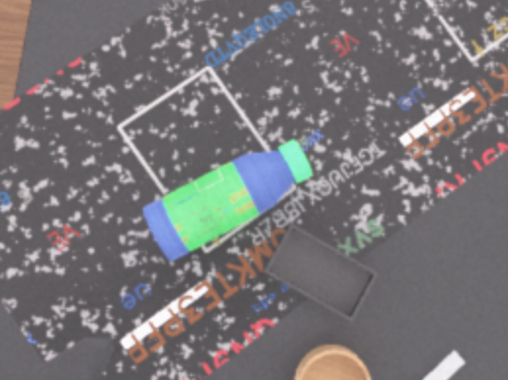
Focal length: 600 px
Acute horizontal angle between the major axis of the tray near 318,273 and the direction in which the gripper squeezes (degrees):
29°
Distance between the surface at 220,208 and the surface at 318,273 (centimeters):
9.7 centimetres
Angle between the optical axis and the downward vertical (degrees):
3°
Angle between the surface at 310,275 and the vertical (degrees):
90°
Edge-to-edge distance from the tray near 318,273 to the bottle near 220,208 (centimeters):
2.0 centimetres
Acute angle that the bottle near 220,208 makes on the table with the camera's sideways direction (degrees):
28°
